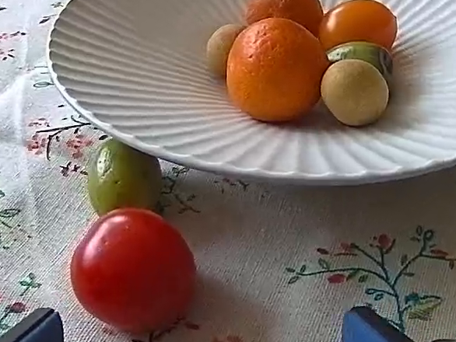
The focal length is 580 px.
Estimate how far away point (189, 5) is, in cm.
28.6
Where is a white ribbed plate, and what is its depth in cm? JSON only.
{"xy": [126, 49], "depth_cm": 25.0}
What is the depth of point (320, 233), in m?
0.197
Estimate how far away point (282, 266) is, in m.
0.188
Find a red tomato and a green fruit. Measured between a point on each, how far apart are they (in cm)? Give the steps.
Red tomato: pixel (135, 270), depth ≈ 16.4 cm
Green fruit: pixel (126, 179), depth ≈ 19.7 cm
Difference across the image ≈ 2.7 cm
Depth difference = 19.7 - 16.4 = 3.3 cm
Total distance = sqrt(difference across the image^2 + depth difference^2) = sqrt(2.7^2 + 3.3^2) = 4.3 cm
